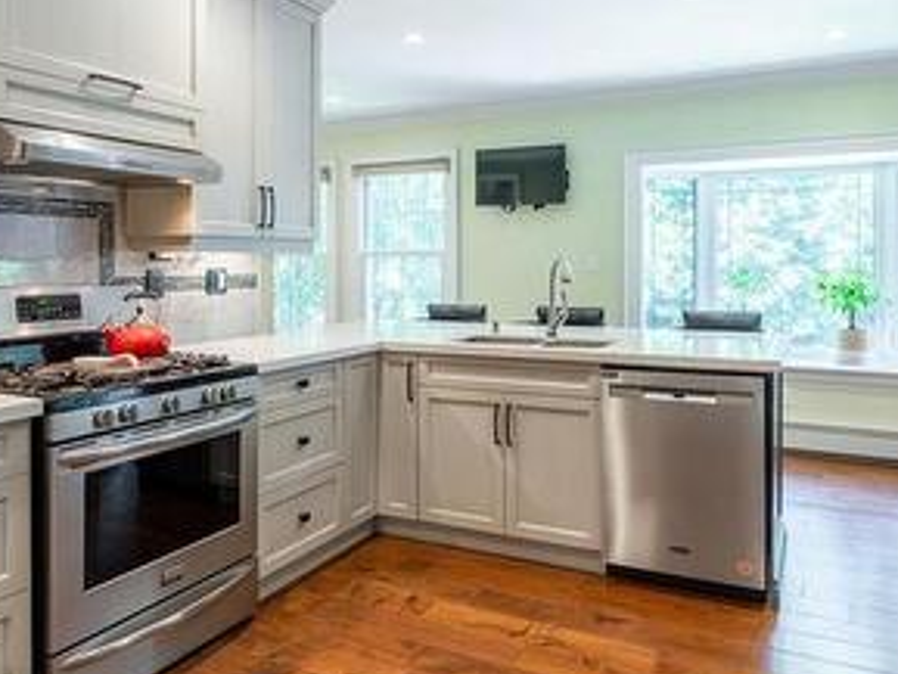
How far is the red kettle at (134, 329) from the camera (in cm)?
240.9
